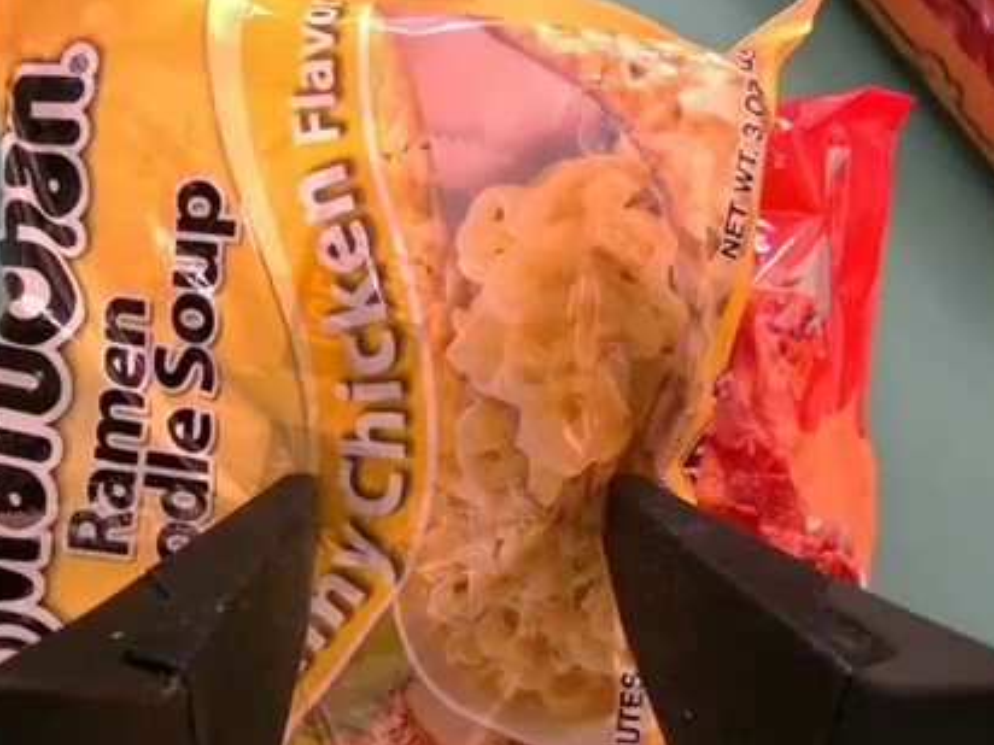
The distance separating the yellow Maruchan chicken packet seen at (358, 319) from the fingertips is 0.03 meters.
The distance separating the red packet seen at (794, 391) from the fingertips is 0.06 meters.
